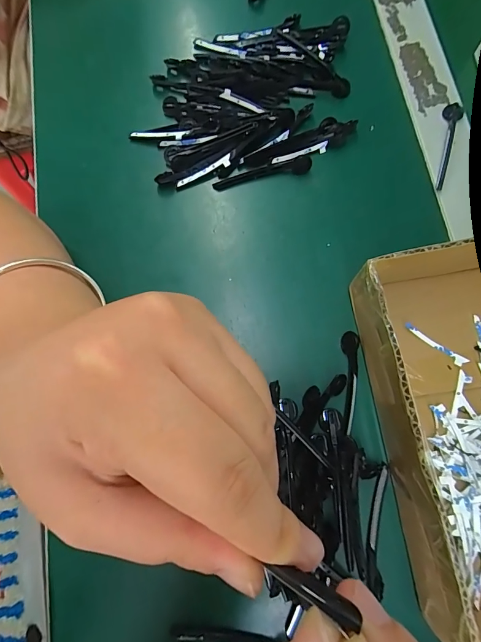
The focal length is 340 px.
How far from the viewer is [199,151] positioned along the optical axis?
0.871 feet

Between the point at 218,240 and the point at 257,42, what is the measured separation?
167 millimetres

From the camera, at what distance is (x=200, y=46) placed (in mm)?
288

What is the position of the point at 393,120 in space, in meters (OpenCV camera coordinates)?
(0.118, -0.155, 0.267)

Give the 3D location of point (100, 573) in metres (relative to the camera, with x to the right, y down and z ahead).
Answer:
(-0.095, 0.171, 0.233)

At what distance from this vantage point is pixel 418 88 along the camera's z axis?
0.888 feet

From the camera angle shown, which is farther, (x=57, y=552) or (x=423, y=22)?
(x=423, y=22)

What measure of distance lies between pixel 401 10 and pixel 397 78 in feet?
0.23

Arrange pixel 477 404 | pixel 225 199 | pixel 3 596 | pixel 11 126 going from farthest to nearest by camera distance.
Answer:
pixel 11 126 → pixel 225 199 → pixel 477 404 → pixel 3 596

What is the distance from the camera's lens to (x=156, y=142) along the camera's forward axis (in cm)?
27.5

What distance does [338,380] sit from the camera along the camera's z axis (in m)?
0.22

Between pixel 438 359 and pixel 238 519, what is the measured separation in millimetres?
192

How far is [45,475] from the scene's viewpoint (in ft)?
0.30

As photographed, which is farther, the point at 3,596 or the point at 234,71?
the point at 234,71

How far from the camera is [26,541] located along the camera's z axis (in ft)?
0.67

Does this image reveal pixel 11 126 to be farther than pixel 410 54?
Yes

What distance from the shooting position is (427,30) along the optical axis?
0.28m

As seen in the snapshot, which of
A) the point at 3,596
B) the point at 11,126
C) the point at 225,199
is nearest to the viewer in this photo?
the point at 3,596

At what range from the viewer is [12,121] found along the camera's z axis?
1.880 ft

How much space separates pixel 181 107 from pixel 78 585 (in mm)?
351

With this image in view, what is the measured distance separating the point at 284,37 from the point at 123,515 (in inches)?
13.33

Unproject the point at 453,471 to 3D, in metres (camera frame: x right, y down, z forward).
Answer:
(0.126, 0.089, 0.204)

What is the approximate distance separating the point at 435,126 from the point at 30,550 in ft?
1.31
